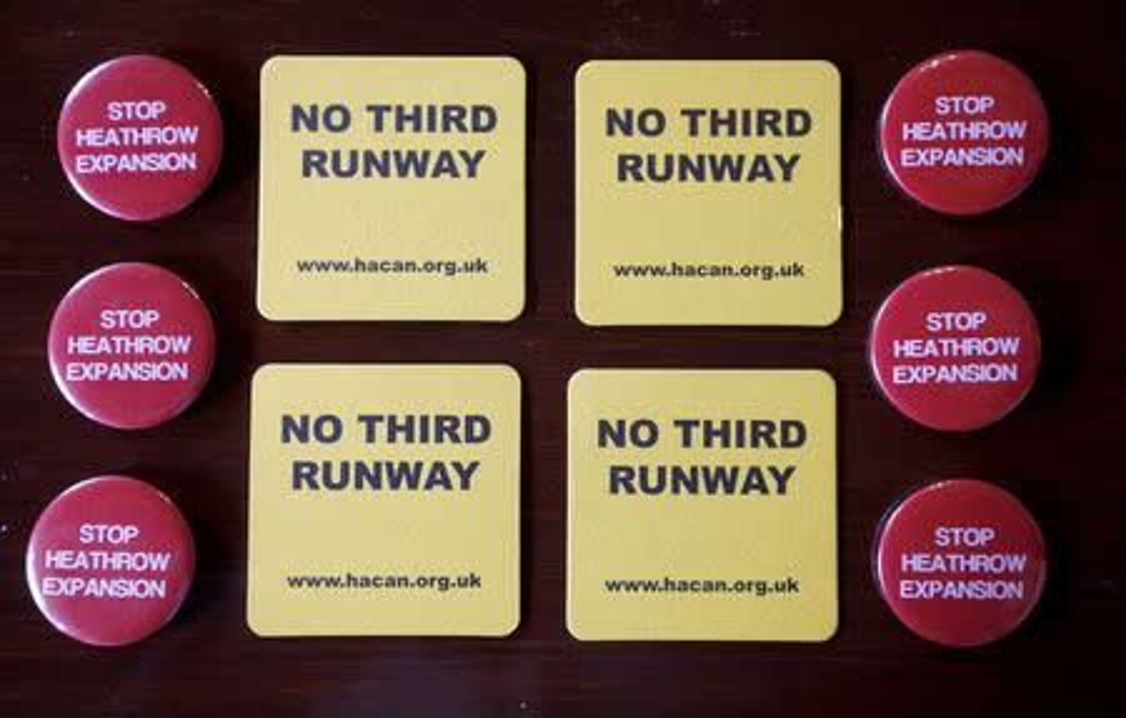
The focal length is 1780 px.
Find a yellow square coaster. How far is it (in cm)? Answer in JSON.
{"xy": [384, 501], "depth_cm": 61.6}
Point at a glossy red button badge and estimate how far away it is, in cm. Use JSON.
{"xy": [111, 561], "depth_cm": 60.7}
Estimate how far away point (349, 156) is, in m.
0.624
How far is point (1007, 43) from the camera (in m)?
0.624
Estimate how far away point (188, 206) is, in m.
0.621
